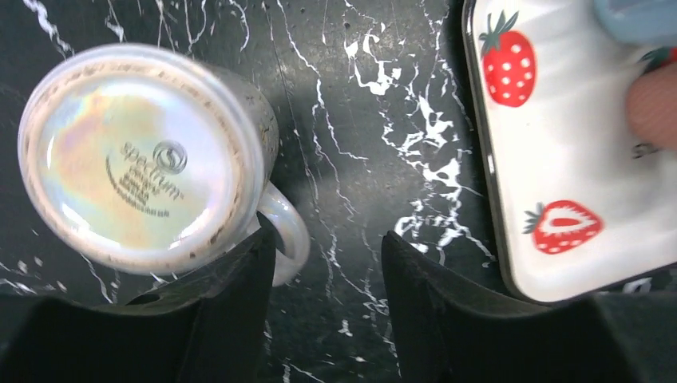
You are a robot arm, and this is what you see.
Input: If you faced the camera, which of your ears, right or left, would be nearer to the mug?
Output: right
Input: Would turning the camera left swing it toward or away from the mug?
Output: toward
